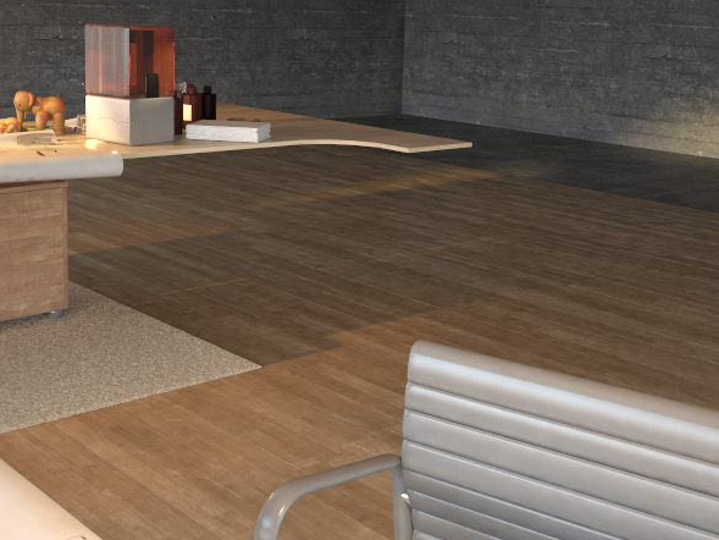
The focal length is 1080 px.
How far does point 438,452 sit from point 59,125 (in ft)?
10.9

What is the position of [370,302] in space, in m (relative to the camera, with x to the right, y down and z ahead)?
(0.05, 0.14, 4.83)

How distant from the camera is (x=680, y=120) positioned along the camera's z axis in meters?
10.6

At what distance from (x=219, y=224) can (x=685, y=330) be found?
2918 mm

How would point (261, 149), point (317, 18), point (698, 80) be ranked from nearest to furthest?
point (261, 149) < point (698, 80) < point (317, 18)

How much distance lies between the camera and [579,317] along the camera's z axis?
4.67 metres

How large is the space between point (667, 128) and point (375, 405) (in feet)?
26.0

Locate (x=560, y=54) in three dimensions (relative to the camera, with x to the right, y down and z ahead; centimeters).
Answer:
(221, -235, 1156)

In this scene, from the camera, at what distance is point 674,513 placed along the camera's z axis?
129 cm

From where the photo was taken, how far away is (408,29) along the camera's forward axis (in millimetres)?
13299

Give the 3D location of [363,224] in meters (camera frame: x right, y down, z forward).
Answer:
(0.02, -0.28, 6.47)

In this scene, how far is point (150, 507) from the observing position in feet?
9.54

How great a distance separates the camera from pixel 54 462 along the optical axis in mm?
3165

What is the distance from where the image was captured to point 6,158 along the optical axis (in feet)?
12.5

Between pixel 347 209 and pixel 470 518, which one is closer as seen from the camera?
pixel 470 518

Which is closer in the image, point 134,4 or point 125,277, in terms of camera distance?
point 125,277

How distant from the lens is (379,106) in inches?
525

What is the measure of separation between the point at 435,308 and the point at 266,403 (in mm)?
1323

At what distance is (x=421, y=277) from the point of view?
5.26 meters

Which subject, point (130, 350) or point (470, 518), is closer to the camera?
point (470, 518)

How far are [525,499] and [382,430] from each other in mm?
2023

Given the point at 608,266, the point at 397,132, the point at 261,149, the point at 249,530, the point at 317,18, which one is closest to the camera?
the point at 249,530

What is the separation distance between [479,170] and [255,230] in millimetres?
2931
